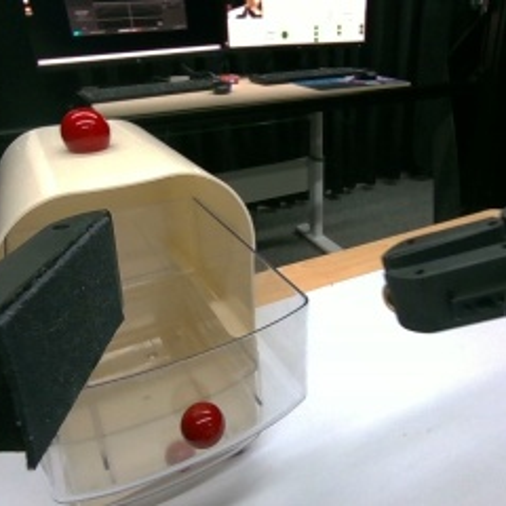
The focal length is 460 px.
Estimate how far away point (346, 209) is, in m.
2.342
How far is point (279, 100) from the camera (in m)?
1.294
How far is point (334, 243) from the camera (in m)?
1.995
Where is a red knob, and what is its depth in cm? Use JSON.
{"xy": [201, 422], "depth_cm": 17.3}
